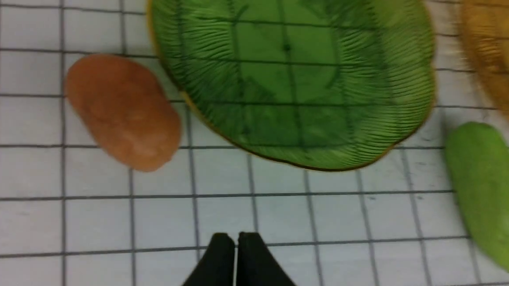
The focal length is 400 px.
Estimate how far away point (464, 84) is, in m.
0.405
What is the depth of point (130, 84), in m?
0.273
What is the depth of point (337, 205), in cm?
34.0
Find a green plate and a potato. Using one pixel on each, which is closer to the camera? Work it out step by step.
Green plate: pixel (302, 74), depth ≈ 36.7 cm
Potato: pixel (128, 115), depth ≈ 26.5 cm
Depths: 26.5 < 36.7
Answer: potato
